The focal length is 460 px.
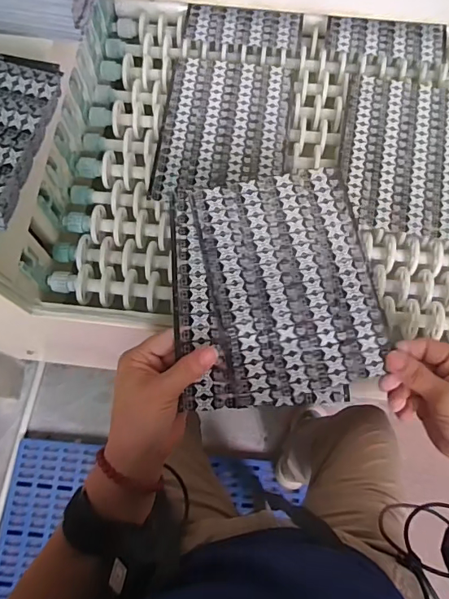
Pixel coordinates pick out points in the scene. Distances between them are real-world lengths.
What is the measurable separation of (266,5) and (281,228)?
33.4 centimetres

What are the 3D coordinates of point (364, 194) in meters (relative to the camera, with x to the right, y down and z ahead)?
(0.150, -0.112, 0.495)

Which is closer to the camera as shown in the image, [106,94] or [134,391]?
[134,391]

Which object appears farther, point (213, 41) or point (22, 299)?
point (213, 41)

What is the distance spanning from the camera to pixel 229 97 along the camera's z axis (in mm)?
536

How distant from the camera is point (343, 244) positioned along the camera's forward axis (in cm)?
41.4

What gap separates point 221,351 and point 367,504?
0.377 m

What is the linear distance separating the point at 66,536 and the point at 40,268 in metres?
0.248

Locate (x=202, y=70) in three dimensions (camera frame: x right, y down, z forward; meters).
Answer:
(-0.027, -0.271, 0.548)

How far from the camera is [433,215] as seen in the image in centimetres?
48.5

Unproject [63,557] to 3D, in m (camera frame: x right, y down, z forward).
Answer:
(-0.132, 0.211, 0.379)

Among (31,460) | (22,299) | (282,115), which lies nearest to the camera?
(22,299)

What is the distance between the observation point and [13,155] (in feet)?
1.182

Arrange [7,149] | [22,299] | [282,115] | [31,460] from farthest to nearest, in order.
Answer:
[31,460]
[282,115]
[22,299]
[7,149]

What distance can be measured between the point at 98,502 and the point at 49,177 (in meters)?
0.310

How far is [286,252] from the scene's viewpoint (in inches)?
16.14

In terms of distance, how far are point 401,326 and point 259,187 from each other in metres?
0.212

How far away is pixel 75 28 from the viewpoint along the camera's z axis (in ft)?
1.414

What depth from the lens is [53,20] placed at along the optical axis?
1.390ft

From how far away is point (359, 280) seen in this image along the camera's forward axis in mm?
406

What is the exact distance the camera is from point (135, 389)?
37.9 centimetres

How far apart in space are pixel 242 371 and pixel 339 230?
15.4cm

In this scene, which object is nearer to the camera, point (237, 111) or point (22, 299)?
point (22, 299)
